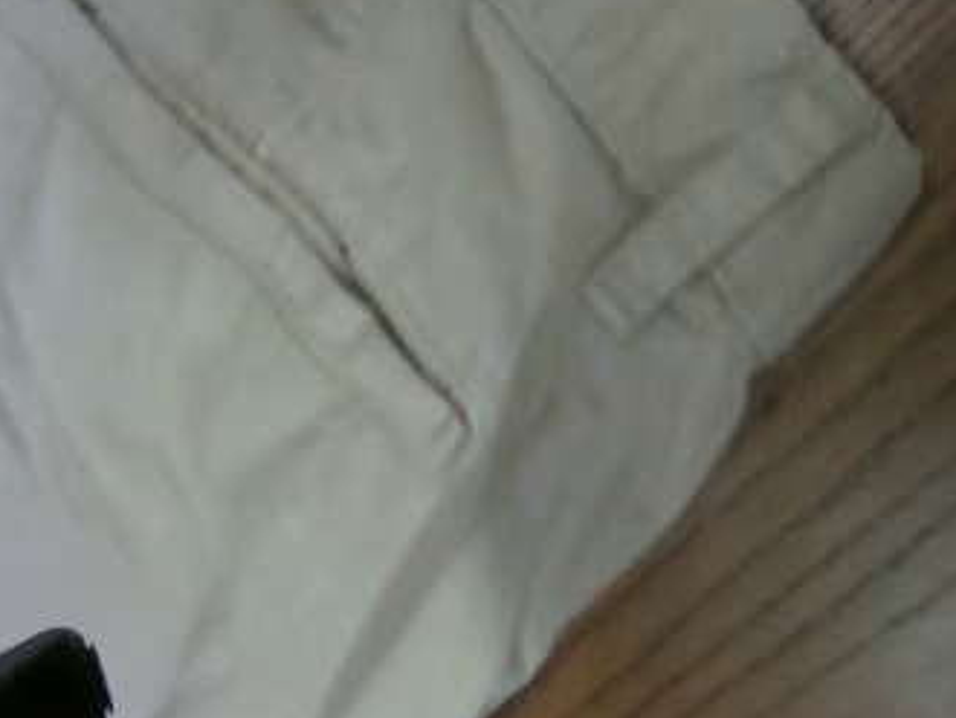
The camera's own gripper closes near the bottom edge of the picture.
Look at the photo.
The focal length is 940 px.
* **tool tip to the cloth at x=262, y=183:** 0.146 metres
